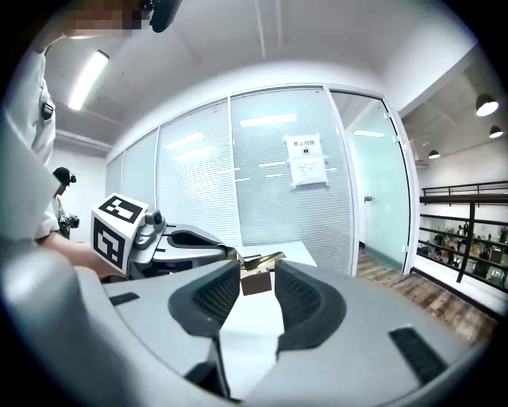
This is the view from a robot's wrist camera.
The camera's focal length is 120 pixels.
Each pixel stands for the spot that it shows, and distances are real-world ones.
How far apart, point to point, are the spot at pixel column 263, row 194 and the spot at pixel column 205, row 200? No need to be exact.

58cm

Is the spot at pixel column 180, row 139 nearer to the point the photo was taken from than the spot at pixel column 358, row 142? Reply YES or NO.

YES

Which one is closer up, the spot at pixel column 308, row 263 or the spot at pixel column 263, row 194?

the spot at pixel column 308, row 263

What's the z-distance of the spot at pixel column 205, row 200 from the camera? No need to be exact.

114cm

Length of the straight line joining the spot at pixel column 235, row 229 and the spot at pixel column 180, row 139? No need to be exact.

127cm

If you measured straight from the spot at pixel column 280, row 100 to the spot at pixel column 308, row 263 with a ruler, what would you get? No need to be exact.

149cm

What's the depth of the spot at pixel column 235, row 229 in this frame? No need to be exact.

109cm

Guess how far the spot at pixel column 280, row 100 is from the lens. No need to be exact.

103cm

